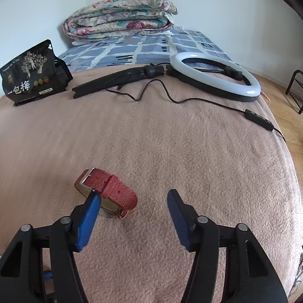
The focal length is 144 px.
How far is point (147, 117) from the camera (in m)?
0.22
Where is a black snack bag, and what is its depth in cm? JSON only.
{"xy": [32, 74], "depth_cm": 26.7}
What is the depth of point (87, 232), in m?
0.07
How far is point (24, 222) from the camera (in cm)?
14.4
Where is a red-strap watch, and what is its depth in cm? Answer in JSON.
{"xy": [106, 191], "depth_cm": 11.5}
